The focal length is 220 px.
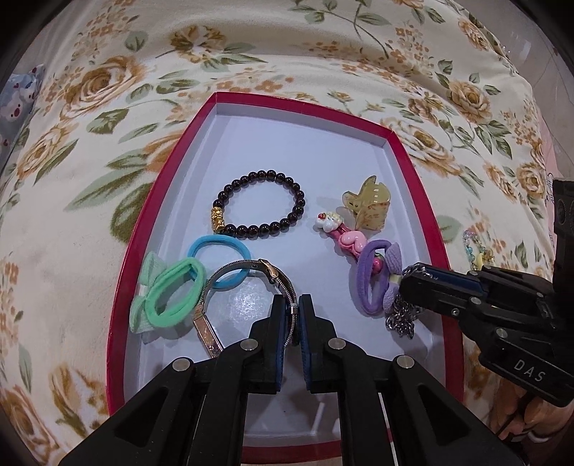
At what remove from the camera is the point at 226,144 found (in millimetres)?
184

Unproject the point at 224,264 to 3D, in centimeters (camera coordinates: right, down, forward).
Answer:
(-4.1, 1.2, 13.2)

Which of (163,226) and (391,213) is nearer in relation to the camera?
(163,226)

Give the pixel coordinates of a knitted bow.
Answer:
(376, 279)

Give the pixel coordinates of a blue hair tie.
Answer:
(219, 261)

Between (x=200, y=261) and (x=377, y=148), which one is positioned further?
(x=377, y=148)

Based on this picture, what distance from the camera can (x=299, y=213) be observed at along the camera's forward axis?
0.519 ft

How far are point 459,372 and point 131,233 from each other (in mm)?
252

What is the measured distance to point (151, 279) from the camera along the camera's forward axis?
0.339 feet

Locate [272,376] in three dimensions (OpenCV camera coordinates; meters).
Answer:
(-0.007, 0.046, 0.068)

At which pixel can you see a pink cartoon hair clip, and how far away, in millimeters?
(344, 240), 149 millimeters

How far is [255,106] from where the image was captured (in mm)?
203

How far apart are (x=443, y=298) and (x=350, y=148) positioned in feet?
0.590

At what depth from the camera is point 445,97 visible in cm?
36.4

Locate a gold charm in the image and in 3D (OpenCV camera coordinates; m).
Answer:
(217, 220), at (-0.048, -0.016, 0.139)

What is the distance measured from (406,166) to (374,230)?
0.092 meters

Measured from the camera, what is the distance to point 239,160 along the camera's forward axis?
177 millimetres

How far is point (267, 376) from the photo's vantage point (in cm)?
6.8

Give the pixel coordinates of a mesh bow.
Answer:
(168, 294)

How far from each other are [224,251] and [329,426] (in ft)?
0.421

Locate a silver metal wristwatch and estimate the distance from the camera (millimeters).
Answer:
[247, 286], 130 millimeters

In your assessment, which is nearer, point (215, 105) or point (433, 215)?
point (433, 215)

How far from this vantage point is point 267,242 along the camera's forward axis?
0.147m
